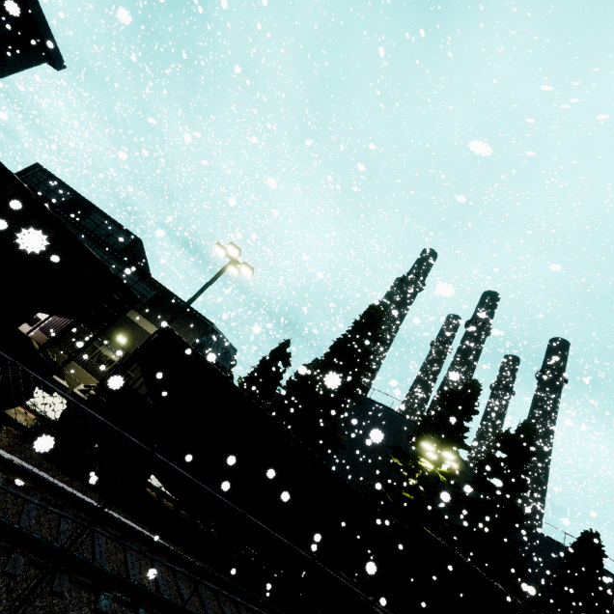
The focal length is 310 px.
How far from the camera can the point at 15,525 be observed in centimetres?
434

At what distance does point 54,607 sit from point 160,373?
16.6 ft

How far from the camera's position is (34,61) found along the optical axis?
21291mm

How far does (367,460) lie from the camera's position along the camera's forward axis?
83.6 ft

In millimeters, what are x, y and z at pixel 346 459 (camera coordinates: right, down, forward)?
(3265, 12793, 25936)

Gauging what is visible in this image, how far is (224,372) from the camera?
109 ft

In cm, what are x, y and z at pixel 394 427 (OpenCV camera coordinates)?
(758, 1047, 2683)

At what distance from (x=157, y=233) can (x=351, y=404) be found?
2366cm

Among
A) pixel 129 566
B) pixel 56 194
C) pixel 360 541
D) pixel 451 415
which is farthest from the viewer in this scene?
pixel 56 194

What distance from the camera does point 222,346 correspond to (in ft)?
82.5

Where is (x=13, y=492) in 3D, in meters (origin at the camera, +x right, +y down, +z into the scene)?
(-3.31, 2.10, 3.48)

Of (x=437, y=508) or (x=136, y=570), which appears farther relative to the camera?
(x=437, y=508)

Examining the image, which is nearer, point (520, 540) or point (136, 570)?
point (136, 570)

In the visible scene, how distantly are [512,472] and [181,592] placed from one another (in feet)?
80.0

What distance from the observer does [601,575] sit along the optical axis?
2317 cm

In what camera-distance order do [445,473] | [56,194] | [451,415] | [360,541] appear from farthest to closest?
[56,194] → [451,415] → [445,473] → [360,541]

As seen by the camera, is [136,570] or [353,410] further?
[353,410]

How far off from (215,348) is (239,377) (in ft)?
16.2

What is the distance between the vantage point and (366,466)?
2521cm

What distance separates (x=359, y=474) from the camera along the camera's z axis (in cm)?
2492

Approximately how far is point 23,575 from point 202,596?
4311 mm

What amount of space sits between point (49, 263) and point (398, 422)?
26.6 metres

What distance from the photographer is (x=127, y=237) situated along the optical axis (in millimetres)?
23912
